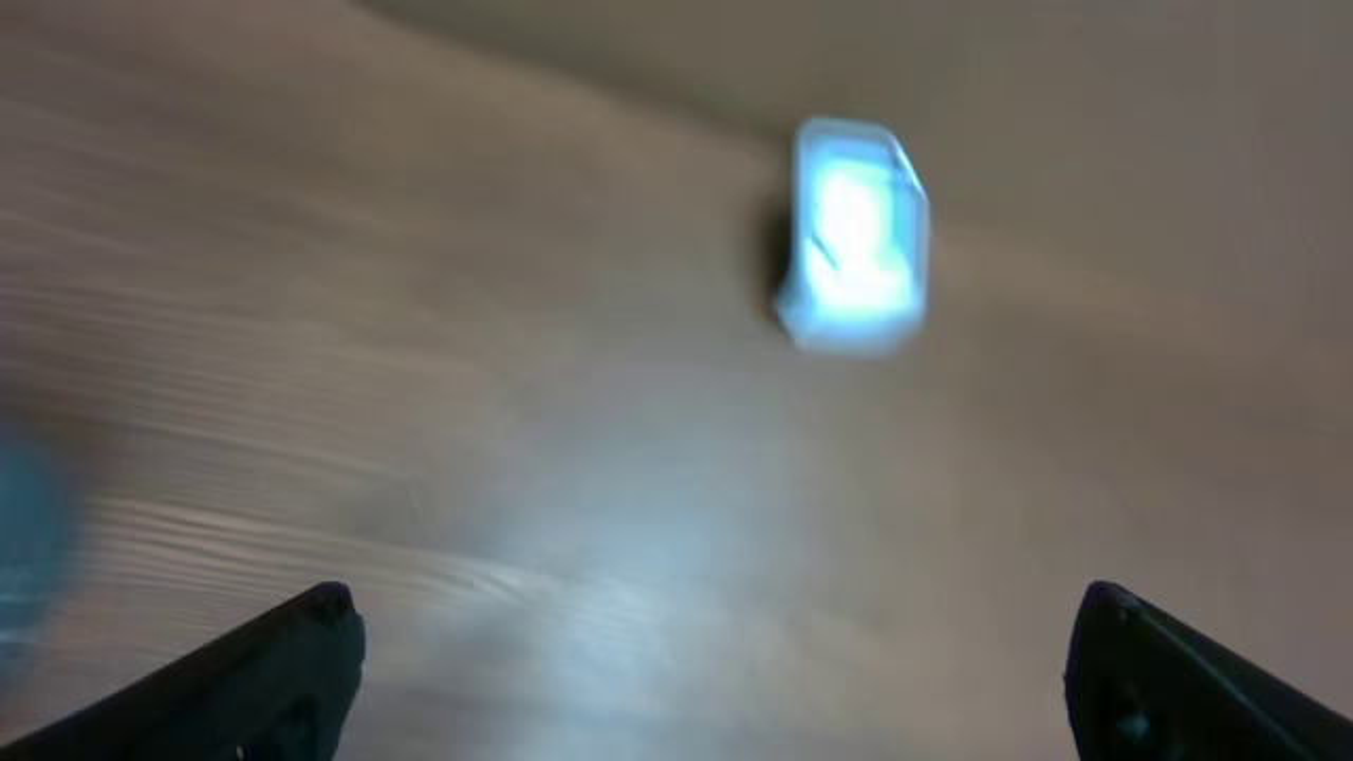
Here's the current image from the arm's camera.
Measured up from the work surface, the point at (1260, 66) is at 21.9cm.
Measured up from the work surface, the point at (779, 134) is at 1.6cm.
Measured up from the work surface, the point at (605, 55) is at 2.5cm.
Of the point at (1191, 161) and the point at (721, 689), the point at (721, 689) is lower.
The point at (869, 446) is 0.0cm above the work surface.
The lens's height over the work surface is 43.5cm.
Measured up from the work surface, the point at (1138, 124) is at 15.2cm.
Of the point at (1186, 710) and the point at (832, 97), the point at (1186, 710) is higher.
